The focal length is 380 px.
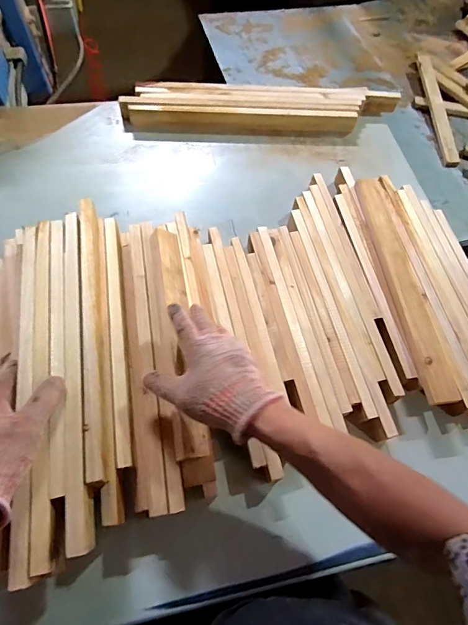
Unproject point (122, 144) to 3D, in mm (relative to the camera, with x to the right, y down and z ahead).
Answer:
(-224, -337, 764)

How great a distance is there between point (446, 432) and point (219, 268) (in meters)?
0.414

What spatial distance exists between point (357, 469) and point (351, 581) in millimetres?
458

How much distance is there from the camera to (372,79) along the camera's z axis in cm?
131.2

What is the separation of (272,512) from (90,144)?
2.401 ft

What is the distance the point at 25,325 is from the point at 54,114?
1.788 feet

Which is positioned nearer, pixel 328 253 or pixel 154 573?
pixel 154 573

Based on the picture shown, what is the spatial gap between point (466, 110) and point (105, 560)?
148.9cm

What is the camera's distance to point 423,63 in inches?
50.65

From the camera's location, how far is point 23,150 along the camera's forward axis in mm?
731

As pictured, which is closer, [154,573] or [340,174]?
[154,573]

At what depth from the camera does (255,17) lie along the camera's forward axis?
4.806ft

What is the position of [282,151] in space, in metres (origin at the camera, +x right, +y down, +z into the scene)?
(0.099, -0.330, 0.779)

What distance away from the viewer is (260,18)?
1.458 metres

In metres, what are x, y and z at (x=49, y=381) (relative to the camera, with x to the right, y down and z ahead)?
(-0.201, 0.076, 0.415)

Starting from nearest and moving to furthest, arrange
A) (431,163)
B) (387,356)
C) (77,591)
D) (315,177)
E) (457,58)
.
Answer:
(77,591)
(387,356)
(315,177)
(431,163)
(457,58)

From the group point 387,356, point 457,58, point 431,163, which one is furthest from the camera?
point 457,58

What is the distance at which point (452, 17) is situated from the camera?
1490 mm

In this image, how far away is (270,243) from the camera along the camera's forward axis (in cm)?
63.0

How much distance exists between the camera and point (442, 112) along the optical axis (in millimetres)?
1205

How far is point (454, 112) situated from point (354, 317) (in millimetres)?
1043

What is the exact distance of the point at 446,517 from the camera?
34.4 centimetres

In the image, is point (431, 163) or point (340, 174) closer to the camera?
point (340, 174)
